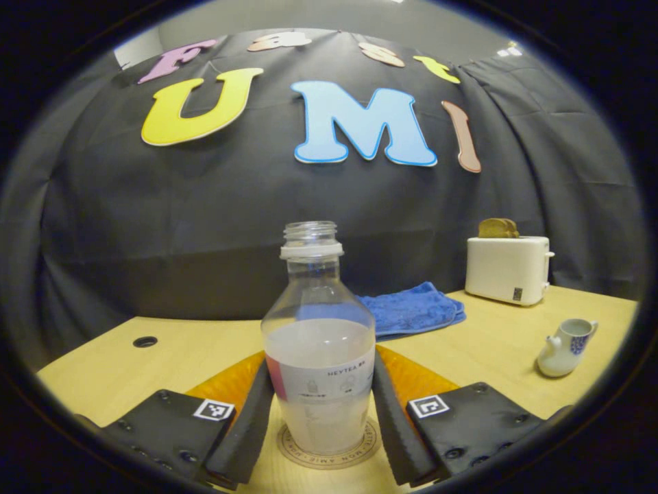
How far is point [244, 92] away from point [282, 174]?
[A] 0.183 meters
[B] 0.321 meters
[B]
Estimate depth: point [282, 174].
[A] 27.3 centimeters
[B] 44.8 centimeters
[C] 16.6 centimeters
[B]
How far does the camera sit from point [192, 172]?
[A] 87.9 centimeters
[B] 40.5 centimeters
[B]
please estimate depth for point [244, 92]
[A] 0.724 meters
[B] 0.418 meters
[B]
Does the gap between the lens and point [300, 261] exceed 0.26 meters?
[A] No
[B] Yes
[A]
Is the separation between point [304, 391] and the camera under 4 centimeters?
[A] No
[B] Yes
[A]
